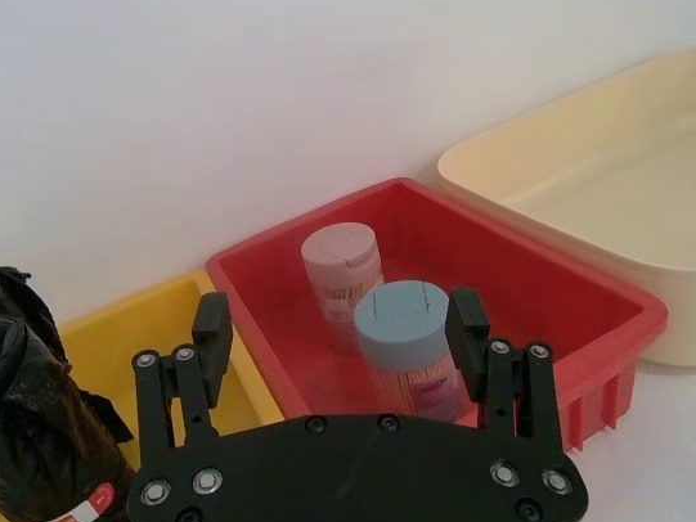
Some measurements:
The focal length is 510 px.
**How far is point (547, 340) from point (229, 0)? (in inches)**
About 12 in, straight-line.

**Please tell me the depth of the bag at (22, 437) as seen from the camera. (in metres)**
It's 0.16 m away.

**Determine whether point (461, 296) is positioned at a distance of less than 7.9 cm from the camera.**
No.

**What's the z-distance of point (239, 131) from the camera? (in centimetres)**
Somewhere near 37 cm.

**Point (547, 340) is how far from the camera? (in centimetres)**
The depth is 32 cm.

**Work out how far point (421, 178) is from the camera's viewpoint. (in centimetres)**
Maybe 46 cm.

